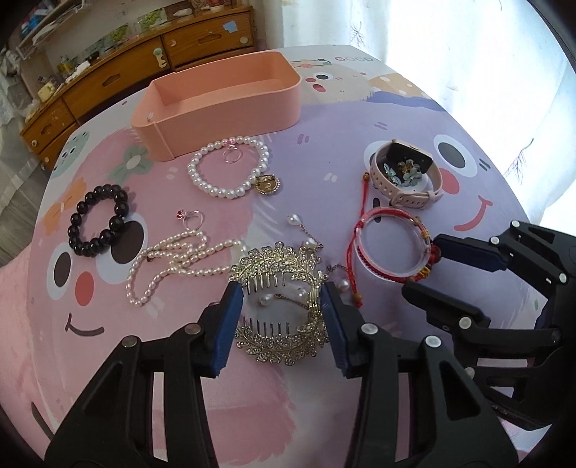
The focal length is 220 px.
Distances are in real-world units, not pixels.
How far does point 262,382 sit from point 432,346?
0.327 ft

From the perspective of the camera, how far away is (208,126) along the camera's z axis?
0.179 metres

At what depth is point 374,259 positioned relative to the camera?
144 mm

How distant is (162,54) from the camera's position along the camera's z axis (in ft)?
1.755

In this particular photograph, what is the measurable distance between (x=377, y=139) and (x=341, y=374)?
20.8 cm

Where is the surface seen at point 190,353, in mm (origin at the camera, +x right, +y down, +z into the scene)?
(-32, 44, 62)

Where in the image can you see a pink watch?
(403, 190)

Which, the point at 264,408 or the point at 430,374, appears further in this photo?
the point at 264,408

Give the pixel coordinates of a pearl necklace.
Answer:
[172, 258]

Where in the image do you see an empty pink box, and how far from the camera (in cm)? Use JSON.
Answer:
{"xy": [223, 108], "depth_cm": 16.7}

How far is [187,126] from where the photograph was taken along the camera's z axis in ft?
0.562

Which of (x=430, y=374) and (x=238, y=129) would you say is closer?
(x=430, y=374)

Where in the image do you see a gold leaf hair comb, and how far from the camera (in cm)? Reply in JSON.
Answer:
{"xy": [277, 338], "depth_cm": 11.9}

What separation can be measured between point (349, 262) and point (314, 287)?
0.031m

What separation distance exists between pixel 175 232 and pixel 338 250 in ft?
0.404

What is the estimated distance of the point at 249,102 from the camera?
16.9 cm

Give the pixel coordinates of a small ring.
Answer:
(193, 216)

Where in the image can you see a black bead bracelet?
[97, 223]

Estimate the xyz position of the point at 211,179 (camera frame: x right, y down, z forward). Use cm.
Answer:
(-6.2, -4.0, 18.2)

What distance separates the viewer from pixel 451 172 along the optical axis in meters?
0.179

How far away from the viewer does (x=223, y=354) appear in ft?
0.238

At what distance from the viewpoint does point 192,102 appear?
0.805ft

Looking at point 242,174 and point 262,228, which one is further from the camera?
point 242,174
